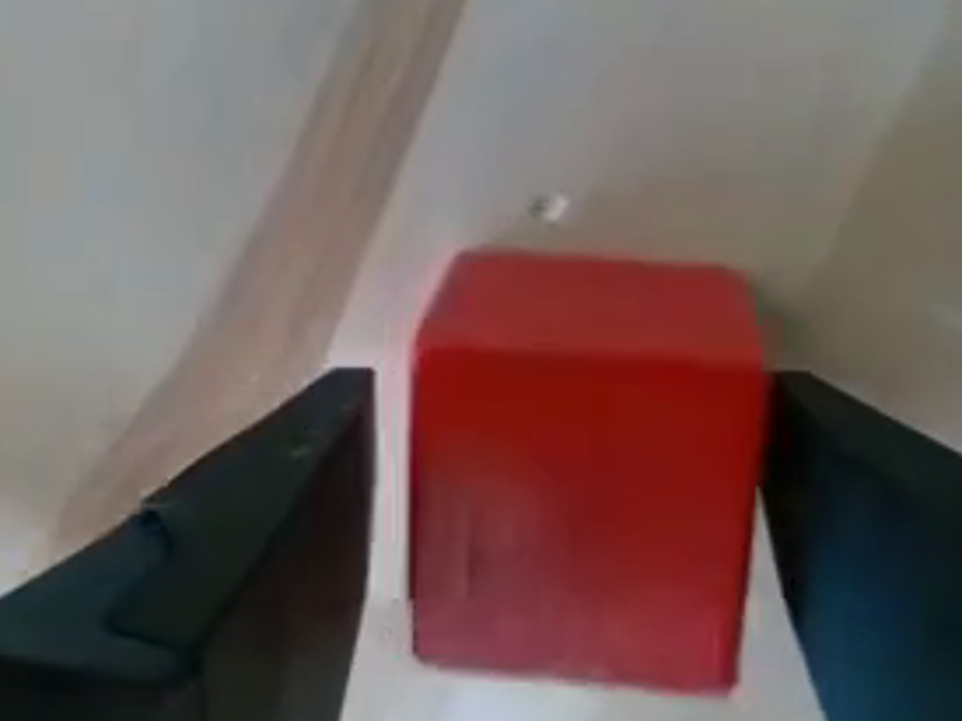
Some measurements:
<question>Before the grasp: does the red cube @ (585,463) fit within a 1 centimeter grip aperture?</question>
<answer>No.</answer>
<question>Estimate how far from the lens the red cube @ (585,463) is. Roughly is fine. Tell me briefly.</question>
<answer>The camera is separated from the red cube @ (585,463) by 9 centimeters.</answer>
